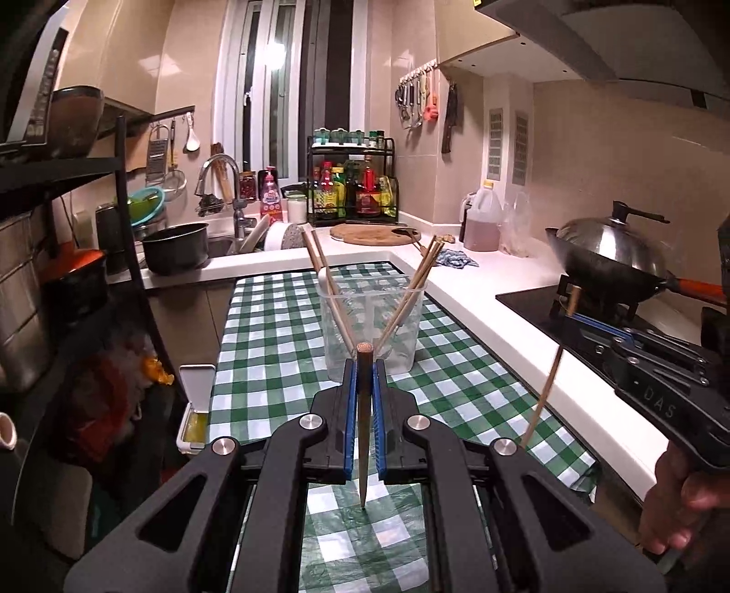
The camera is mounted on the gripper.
**How far is point (511, 198) beyond point (415, 265) as seen from the camera?**
My estimate is 15.1 centimetres.

**What's the straight distance from point (501, 519) over to point (238, 129)?**
Estimated: 157.5 centimetres.

**Is point (501, 519) further back in the scene than point (479, 414)? Yes or no?**
no

**depth of point (391, 138)**
119.1 centimetres, roughly.

**So how far away from us is point (238, 129) in this picture?**
It's roughly 114.2 centimetres from the lens.

